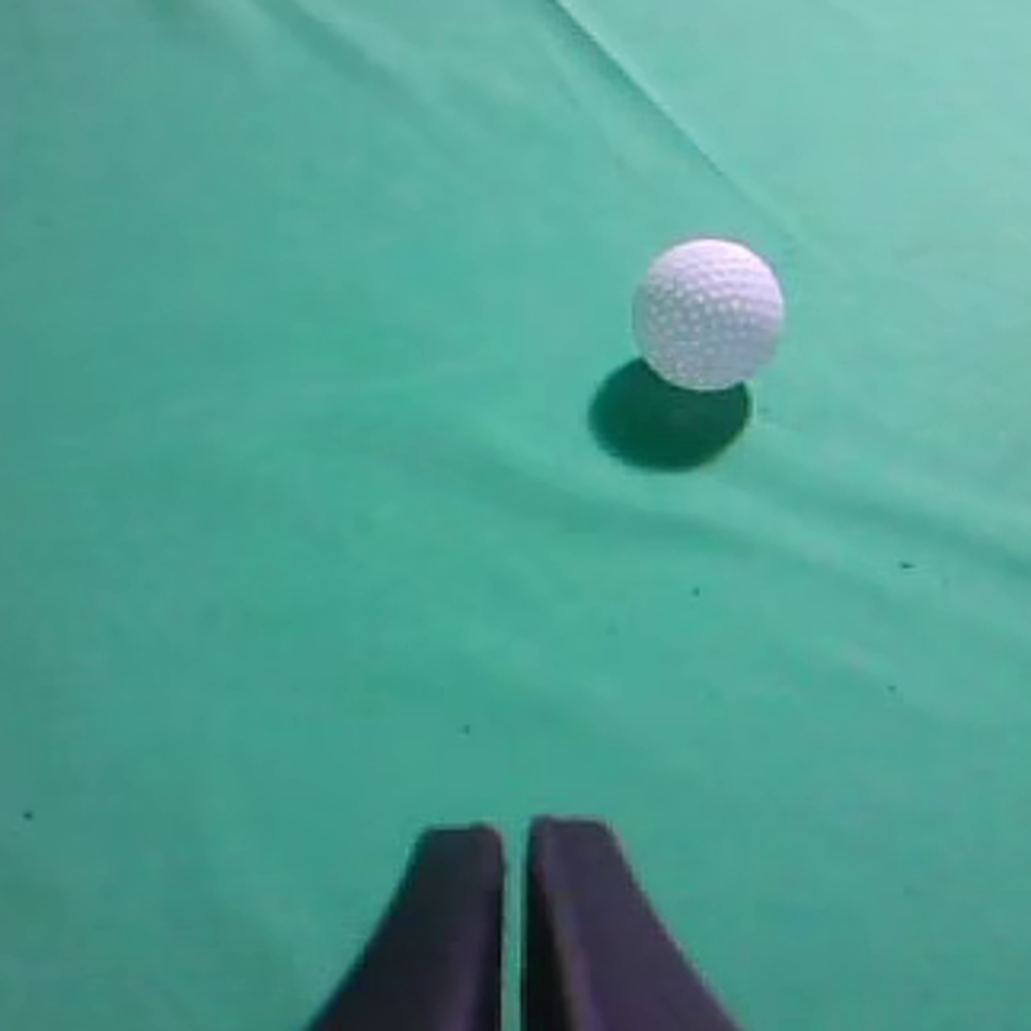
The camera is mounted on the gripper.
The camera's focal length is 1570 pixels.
Question: Assuming x increases rightward, does the white dimpled ball have a larger x-coordinate than the image's centre pixel?
Answer: yes

Question: After mirroring the image left-to-right, is the white dimpled ball on the right or left side?
Answer: left

